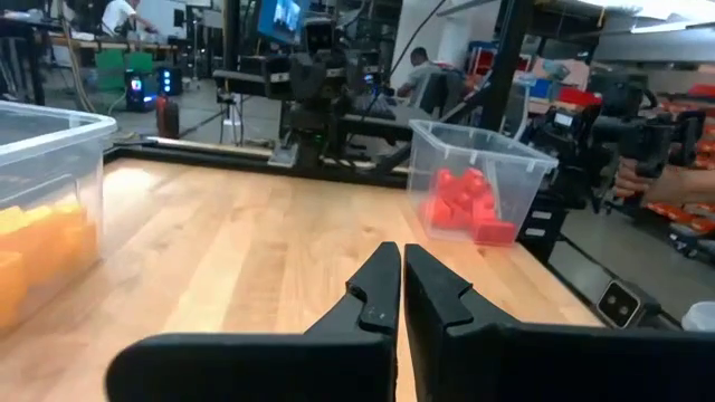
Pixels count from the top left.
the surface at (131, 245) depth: 427 millimetres.
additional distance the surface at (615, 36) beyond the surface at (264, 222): 4081 millimetres.
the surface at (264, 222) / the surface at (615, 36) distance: 5763 millimetres.
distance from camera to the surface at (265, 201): 612 millimetres.
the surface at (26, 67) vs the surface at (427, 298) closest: The surface at (427, 298).
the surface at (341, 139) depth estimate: 781 millimetres.
